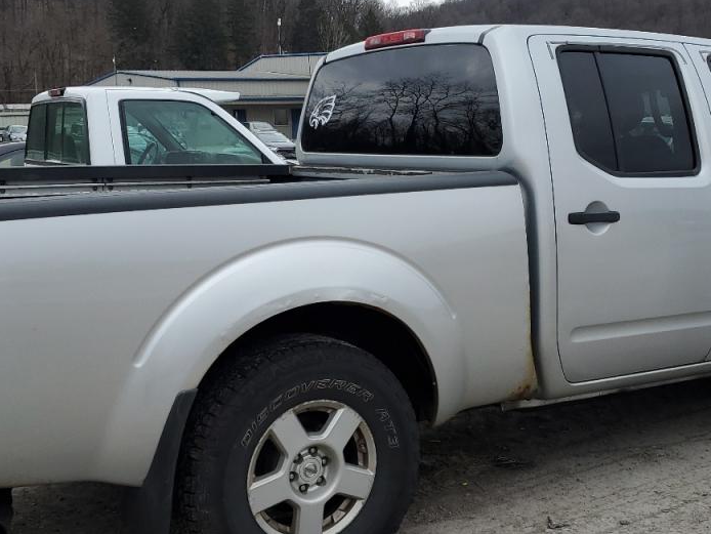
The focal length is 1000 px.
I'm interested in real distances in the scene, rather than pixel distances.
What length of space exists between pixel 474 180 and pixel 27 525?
229 cm

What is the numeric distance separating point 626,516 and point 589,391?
1.70ft

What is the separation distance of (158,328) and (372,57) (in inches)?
85.0

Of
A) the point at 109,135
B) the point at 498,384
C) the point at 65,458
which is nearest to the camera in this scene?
the point at 65,458

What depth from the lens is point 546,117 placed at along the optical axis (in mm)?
3855

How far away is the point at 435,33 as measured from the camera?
4.24 meters

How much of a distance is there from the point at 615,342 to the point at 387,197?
1.21 metres

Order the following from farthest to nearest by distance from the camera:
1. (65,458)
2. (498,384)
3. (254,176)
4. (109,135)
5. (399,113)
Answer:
(109,135)
(254,176)
(399,113)
(498,384)
(65,458)

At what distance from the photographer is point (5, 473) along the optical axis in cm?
288

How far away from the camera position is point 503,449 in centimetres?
480

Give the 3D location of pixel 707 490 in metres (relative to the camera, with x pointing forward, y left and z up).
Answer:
(4.15, -1.50, -0.95)

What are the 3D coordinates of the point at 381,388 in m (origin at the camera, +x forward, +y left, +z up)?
(3.32, -0.09, -0.41)

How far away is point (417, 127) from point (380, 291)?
125 centimetres

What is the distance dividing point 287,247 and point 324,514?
91 centimetres

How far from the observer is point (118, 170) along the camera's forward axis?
489 centimetres

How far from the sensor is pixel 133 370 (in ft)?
9.66

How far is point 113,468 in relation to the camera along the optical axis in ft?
9.81

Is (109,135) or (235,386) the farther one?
(109,135)

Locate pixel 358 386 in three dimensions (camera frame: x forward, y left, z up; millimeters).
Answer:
(3266, -9, -394)

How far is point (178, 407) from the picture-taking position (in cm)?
299

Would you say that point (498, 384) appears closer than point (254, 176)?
Yes

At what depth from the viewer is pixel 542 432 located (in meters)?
5.04
